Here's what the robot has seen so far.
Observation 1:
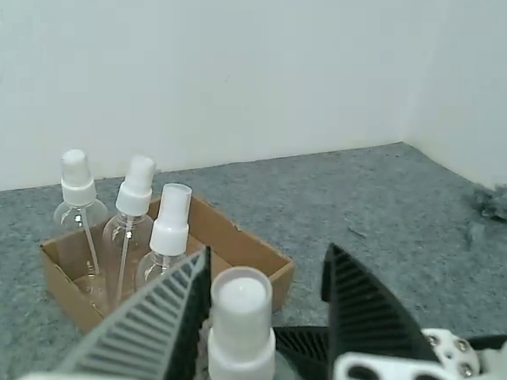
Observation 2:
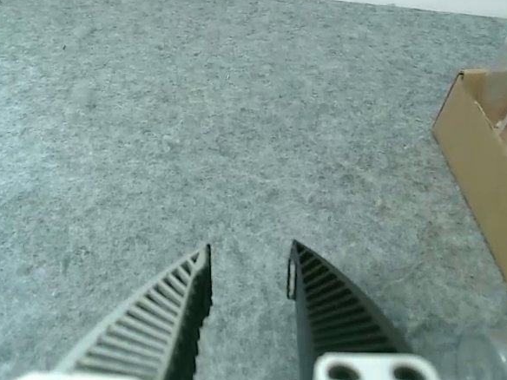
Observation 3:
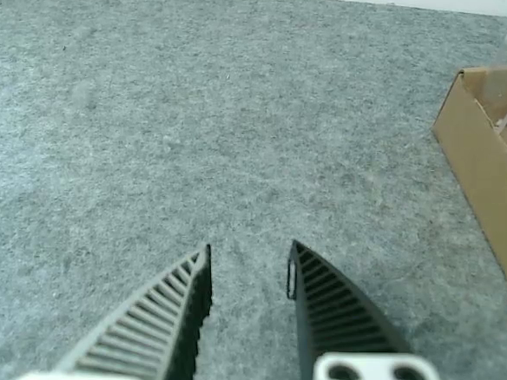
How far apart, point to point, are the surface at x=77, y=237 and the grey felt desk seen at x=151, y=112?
Estimated: 4.1 inches.
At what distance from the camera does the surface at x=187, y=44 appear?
Somewhere near 13.4 inches.
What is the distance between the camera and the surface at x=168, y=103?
Its depth is about 11.2 inches.
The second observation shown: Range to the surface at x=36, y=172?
About 9.9 inches.
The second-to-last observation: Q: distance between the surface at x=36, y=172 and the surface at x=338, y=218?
Roughly 7.5 inches in a straight line.
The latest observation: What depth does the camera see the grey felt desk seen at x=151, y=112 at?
11.0 inches, roughly.
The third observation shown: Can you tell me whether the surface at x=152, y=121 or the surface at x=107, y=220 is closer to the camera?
It looks like the surface at x=107, y=220 is nearer.
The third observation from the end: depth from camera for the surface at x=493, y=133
Looks like 27.8 inches.
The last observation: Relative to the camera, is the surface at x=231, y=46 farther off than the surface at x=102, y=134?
yes
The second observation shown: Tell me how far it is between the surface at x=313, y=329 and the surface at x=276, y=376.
About 4.2 inches.
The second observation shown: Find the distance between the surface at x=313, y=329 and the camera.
About 3.4 inches.
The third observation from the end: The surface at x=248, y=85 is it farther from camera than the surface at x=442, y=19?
no
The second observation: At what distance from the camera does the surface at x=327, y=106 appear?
It's about 11.1 inches away.
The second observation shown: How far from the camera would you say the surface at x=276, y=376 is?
The depth is 7.0 inches.
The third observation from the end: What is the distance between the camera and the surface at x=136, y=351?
Estimated at 3.3 inches.
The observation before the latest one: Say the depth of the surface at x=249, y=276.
Approximately 8.1 inches.
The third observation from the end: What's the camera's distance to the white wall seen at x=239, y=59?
Depth: 22.9 inches.
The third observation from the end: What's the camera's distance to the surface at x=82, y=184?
About 12.8 inches.
